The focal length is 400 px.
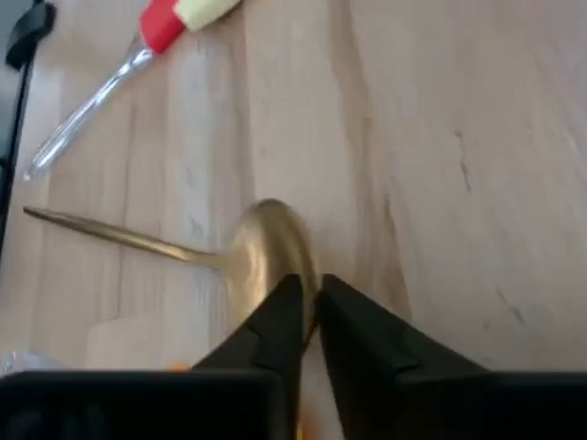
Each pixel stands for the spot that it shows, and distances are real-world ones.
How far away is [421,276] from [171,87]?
0.483 feet

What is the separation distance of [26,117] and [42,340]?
6.38 inches

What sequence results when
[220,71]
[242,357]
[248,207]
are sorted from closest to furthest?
[242,357] < [248,207] < [220,71]

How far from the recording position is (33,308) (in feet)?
0.658

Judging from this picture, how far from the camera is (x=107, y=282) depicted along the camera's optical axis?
0.177m

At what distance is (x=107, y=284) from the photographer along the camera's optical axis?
177 millimetres

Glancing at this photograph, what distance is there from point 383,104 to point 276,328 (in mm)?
90

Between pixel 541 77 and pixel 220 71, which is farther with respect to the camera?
pixel 220 71

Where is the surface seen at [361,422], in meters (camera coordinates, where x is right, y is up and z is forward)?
(0.012, -0.036, 0.071)

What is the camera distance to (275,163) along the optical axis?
14.8 centimetres

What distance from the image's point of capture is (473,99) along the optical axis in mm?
119

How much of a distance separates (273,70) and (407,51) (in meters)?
0.054

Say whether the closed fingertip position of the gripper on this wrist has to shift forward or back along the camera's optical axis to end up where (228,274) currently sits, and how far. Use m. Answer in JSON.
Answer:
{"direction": "forward", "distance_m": 0.028}

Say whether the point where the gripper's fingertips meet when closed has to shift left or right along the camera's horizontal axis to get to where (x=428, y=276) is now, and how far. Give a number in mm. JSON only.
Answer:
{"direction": "right", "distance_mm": 33}

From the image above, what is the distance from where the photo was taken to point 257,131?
0.156 meters

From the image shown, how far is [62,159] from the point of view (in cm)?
22.5

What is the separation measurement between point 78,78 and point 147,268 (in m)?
0.150

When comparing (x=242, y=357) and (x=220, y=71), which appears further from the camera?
(x=220, y=71)

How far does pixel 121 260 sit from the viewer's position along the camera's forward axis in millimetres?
176

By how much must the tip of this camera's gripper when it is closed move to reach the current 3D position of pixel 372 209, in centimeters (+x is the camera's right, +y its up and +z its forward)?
(2.0, 2.2, 1.5)

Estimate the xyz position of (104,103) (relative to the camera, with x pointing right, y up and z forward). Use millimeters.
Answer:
(-107, 66, 218)

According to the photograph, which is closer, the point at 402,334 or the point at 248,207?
the point at 402,334

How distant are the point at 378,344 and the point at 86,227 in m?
0.173

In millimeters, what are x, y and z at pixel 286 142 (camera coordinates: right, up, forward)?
(-3, 29, 148)

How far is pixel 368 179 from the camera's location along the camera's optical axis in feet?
0.420

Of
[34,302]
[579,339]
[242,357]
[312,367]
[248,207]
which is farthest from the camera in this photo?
[34,302]

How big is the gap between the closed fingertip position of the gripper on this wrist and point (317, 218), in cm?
3.1
